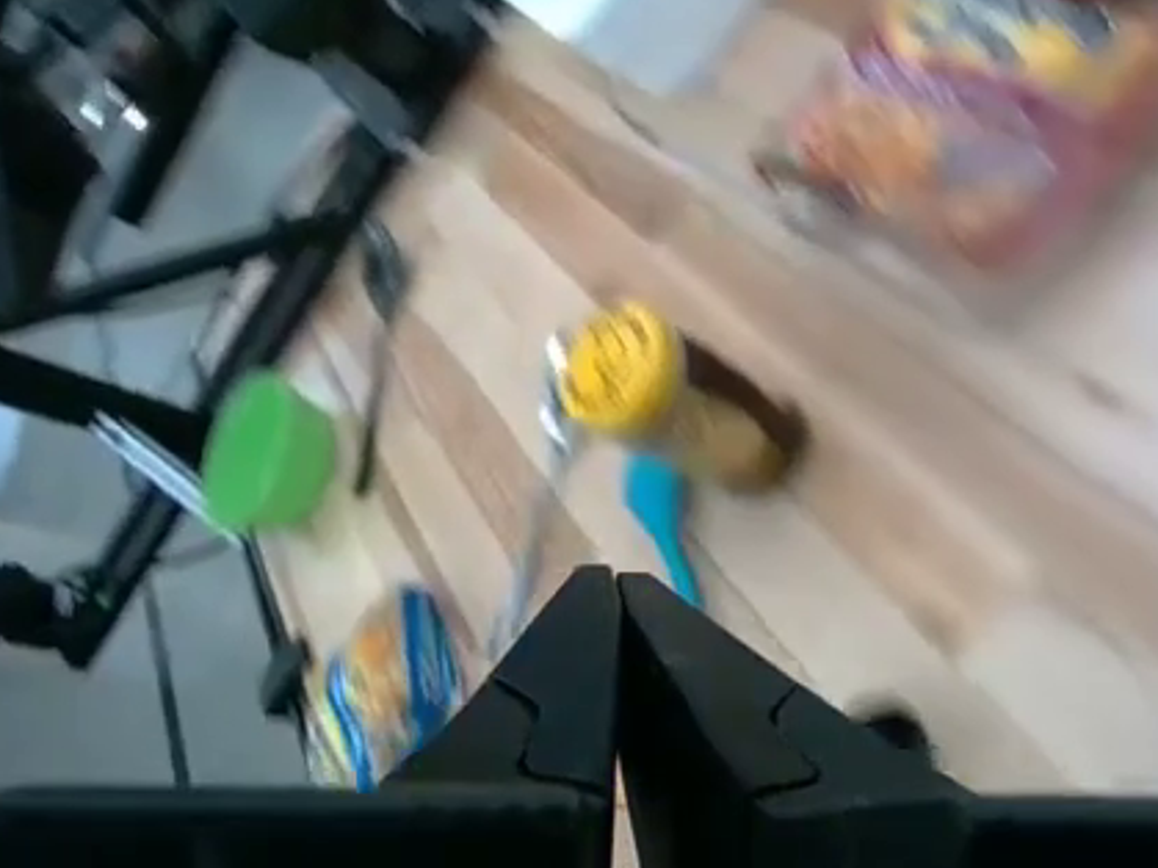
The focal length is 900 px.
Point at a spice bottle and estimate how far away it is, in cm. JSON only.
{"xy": [653, 391], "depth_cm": 31.3}
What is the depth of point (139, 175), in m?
1.094
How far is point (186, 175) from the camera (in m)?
1.088
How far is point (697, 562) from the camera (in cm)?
40.5
